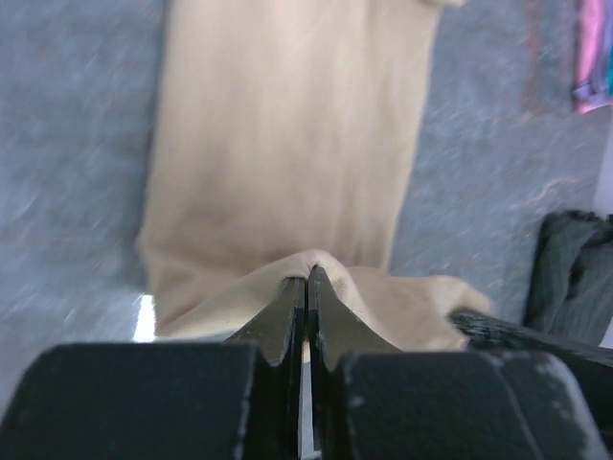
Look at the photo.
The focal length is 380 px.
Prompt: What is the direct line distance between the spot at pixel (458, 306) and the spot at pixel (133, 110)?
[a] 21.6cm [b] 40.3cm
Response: a

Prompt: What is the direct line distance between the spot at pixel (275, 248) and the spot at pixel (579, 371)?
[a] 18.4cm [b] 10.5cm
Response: a

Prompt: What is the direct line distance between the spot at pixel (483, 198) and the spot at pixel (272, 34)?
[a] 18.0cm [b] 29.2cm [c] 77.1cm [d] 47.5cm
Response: b

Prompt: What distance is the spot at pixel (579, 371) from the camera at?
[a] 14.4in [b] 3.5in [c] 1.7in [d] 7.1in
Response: d

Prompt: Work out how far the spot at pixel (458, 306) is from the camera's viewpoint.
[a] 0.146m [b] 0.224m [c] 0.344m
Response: b

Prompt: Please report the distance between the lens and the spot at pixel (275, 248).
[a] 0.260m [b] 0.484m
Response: a

